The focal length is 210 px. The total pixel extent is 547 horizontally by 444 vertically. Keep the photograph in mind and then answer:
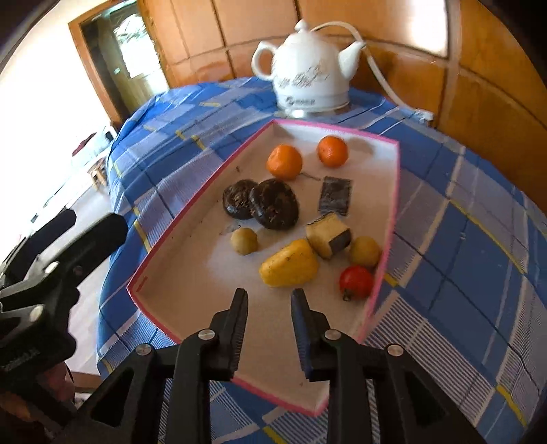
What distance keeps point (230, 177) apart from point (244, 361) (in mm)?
202

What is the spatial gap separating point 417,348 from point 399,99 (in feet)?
1.351

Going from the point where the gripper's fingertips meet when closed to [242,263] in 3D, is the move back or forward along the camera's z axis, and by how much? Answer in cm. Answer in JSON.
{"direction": "forward", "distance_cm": 5.8}

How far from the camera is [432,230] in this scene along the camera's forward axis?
0.176 m

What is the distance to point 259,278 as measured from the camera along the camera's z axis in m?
0.176

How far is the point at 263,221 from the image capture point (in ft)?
0.605

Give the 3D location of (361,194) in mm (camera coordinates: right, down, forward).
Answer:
(100, -48, 209)

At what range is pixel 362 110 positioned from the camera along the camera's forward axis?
340mm

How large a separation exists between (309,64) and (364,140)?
173 mm

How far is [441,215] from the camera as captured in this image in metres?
0.184

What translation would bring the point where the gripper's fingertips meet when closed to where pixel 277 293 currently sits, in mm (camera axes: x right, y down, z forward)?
(5, 8, 38)

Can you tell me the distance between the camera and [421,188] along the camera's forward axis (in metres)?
0.208

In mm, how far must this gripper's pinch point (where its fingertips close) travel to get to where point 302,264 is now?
38

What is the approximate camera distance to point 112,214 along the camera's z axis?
3.35 inches

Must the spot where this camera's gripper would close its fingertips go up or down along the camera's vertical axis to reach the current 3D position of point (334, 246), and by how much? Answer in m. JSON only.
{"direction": "up", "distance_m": 0.031}

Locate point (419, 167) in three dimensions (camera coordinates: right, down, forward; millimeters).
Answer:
(210, -100, 227)

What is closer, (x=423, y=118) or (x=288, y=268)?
(x=288, y=268)

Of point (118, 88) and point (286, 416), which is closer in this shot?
point (286, 416)

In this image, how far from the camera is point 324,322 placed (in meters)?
0.086

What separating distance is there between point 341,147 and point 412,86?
318 mm

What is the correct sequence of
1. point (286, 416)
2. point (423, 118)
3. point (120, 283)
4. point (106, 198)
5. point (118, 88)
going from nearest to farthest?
point (286, 416), point (120, 283), point (423, 118), point (106, 198), point (118, 88)

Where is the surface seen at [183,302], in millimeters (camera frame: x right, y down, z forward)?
(-79, 58, 175)

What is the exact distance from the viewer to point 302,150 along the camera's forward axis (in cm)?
27.1

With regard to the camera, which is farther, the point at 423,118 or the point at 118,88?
the point at 118,88

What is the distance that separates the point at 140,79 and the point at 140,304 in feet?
15.059

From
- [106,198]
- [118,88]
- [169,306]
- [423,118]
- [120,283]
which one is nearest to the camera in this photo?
[169,306]

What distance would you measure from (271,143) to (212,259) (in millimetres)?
193
